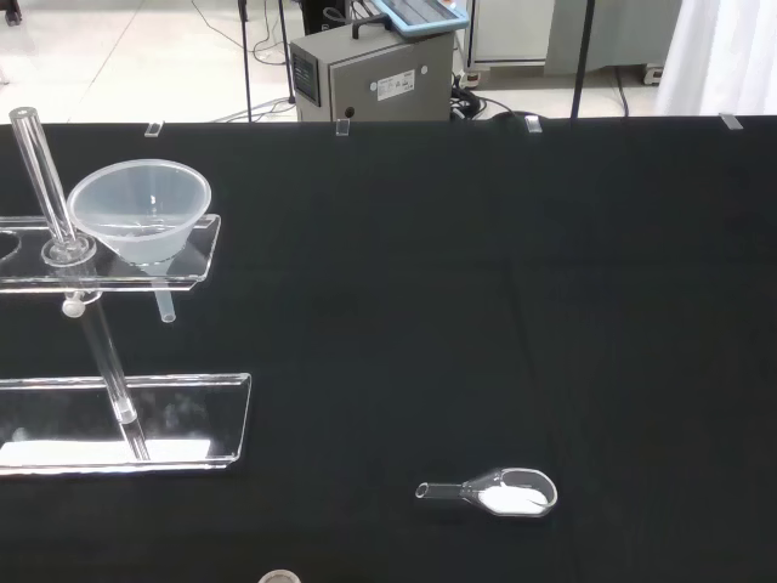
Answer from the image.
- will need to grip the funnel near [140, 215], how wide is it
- roughly 0.077 metres
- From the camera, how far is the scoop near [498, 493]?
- 0.575 metres or so.
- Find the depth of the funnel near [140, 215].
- Its depth is about 0.520 metres.
